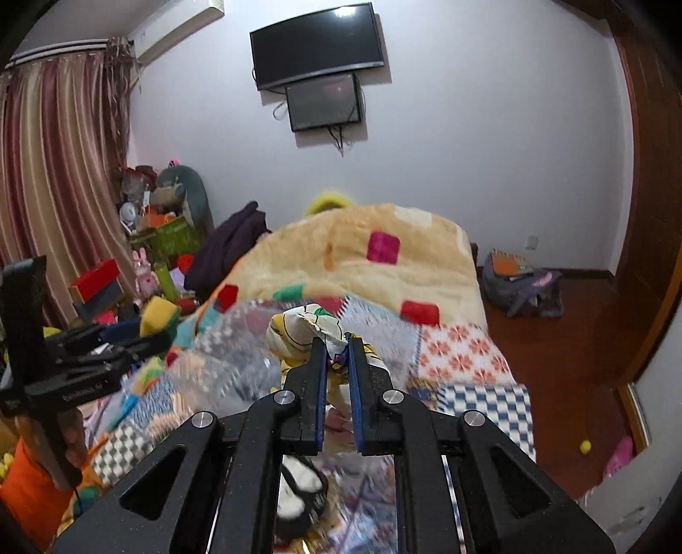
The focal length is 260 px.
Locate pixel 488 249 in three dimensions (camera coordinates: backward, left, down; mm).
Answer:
(-1426, -962, -209)

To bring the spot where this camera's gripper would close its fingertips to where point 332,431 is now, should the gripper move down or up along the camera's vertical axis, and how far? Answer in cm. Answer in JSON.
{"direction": "down", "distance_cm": 3.5}

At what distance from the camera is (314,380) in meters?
0.085

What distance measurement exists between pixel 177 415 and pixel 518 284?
54.85 inches

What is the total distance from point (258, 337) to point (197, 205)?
1.574 meters

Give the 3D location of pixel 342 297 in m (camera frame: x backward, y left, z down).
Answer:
(-0.539, -0.020, 0.030)

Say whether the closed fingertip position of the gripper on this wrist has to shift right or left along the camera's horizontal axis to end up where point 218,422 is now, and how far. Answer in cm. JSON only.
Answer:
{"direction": "left", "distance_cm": 3.5}

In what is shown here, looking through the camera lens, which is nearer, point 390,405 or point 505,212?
point 390,405

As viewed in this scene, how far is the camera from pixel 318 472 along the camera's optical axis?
20.5 cm

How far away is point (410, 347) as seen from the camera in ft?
1.472

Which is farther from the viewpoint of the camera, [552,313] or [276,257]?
[552,313]

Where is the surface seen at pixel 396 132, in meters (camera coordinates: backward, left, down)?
(-1.226, -0.342, -0.810)

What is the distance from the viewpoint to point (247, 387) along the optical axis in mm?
286

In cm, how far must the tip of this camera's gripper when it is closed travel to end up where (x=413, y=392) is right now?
22.7

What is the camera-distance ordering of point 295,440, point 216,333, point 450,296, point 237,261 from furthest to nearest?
point 237,261
point 450,296
point 216,333
point 295,440

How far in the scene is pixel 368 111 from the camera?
1.200 m

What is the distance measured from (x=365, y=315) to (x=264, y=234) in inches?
25.92

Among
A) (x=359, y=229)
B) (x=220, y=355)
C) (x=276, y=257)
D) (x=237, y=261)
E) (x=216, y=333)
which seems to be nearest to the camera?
(x=220, y=355)

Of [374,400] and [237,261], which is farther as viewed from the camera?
[237,261]

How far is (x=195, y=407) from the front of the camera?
11.51 inches

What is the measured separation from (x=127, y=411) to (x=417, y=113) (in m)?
1.684

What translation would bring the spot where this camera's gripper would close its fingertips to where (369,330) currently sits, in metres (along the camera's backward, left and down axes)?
(-0.349, -0.066, 0.051)

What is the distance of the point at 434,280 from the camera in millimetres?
625

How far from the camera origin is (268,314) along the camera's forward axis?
1.192 feet

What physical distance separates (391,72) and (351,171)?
638 mm

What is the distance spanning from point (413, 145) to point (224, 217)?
1357 mm

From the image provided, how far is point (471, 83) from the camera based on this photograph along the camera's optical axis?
0.954 metres
